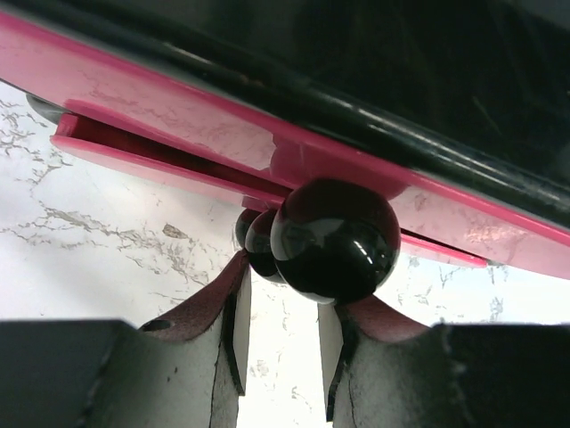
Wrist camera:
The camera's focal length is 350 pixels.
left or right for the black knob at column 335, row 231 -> right
